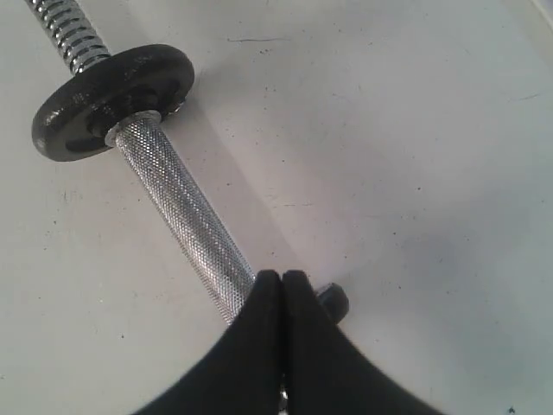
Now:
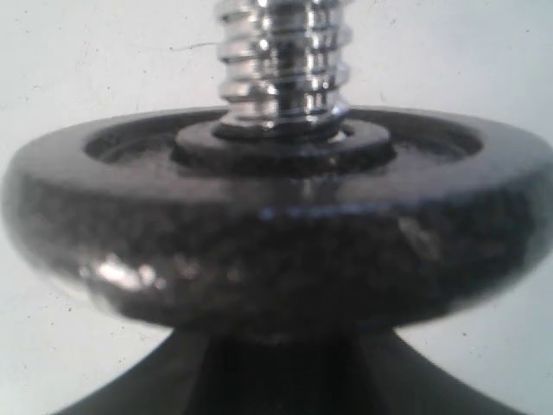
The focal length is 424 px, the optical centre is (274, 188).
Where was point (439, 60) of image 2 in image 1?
[398, 64]
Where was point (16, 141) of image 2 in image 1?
hidden
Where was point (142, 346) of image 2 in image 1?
hidden
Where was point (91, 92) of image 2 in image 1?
hidden
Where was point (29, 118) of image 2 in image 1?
hidden
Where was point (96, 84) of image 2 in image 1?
hidden
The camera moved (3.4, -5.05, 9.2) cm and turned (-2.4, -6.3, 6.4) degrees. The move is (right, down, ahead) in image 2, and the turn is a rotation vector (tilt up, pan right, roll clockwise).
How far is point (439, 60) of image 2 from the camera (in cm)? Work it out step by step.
In image 1: (398, 64)
Lens distortion: small
With the camera's turn undone = (398, 64) rotated by (2.4, 6.3, -6.4) degrees = (436, 23)
Shift in y = 23 − 60 = -37 px
Pixels from centre = 23 − 188 = -165 px
Depth = (focal length × move down − pixels from centre × move ahead) ÷ shift = (424 × (-5.05) − (-165) × 9.2) ÷ (-37) = (-2141.2 − (-1518)) ÷ (-37) = -623.2 ÷ (-37) = 16.8 cm
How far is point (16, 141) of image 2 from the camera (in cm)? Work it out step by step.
In image 1: hidden, so can't triangulate
Estimated depth ≈ 19.9 cm
